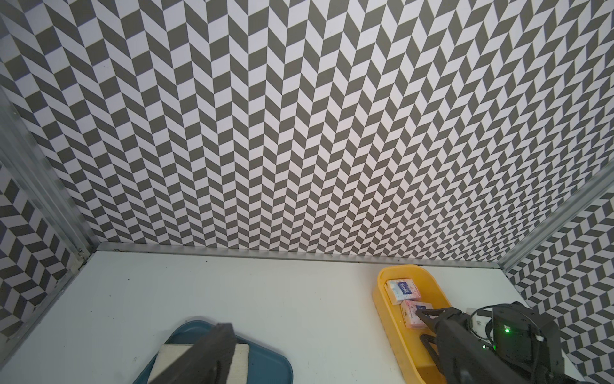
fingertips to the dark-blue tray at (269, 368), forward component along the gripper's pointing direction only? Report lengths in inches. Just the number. 5.9
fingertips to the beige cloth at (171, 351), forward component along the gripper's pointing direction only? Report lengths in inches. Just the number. 5.7
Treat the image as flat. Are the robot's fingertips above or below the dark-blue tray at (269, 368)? above
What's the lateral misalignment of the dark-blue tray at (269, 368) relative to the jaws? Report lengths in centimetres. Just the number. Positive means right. -8.9
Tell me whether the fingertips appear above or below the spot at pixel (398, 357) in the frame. above
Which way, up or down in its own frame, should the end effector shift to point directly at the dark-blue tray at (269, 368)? down
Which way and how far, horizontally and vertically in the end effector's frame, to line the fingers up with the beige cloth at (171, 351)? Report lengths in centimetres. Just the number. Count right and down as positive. -24.4, 27.8
